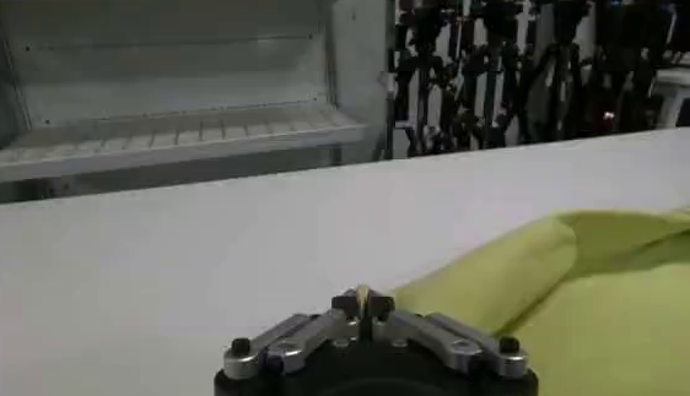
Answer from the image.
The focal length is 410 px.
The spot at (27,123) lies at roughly 111.5 centimetres from the camera.
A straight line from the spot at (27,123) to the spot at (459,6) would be 122.5 centimetres long.
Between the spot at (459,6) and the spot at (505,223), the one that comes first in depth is the spot at (505,223).
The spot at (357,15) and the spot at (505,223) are 80.0 centimetres apart.
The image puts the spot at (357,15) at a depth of 104.0 centimetres.
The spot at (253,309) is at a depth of 30.6 centimetres.
